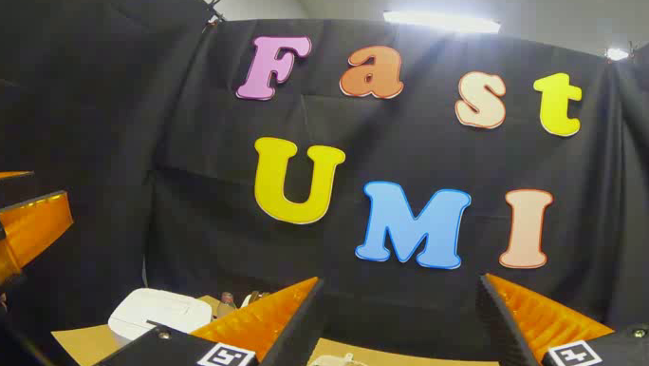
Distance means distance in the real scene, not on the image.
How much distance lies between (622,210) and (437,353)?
32.44 inches

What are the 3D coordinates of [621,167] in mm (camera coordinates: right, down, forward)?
(974, -28, 652)

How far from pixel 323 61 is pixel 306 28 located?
0.203 meters

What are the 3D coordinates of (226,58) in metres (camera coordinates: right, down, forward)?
(-0.451, -0.573, 1.157)

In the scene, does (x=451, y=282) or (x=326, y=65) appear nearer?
(x=451, y=282)

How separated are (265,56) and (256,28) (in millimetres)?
193

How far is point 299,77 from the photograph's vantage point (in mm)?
1078

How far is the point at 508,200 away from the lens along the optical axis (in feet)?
2.721

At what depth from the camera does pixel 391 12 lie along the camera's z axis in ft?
8.138

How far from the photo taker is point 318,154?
3.302ft

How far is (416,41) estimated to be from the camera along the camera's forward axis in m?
0.983

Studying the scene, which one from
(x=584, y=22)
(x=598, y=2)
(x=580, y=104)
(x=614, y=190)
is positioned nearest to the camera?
(x=614, y=190)

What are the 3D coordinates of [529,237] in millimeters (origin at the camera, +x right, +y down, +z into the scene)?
(633, 216, 789)

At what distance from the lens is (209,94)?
115.0 centimetres

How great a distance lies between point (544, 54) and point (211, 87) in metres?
1.368

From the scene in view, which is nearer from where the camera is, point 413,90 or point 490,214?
point 490,214

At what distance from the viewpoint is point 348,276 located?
96.3cm

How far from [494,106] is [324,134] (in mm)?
599

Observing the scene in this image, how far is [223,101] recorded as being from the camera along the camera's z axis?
3.723 ft

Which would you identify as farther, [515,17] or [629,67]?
[515,17]

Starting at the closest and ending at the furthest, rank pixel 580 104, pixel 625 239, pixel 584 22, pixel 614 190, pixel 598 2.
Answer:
pixel 625 239 → pixel 614 190 → pixel 580 104 → pixel 598 2 → pixel 584 22

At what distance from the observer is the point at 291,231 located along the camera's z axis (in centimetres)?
101.8

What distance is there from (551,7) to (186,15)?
104.67 inches
